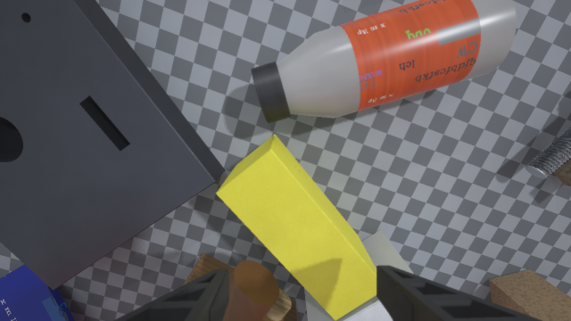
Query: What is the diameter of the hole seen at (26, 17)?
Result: 0.4 cm
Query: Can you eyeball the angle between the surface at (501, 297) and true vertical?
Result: 0 deg
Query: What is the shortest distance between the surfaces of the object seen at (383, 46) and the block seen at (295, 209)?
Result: 0.9 cm
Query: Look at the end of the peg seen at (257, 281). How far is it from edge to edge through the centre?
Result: 2.7 cm
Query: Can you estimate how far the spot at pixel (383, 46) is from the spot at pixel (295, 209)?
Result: 8.3 cm
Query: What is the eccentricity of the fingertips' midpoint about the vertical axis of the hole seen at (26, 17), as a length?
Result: 17.4 cm
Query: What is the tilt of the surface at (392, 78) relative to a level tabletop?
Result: 25 deg
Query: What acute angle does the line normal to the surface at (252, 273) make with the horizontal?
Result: 0 deg
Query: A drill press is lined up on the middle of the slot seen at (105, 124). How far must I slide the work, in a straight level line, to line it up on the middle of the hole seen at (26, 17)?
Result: 6.0 cm
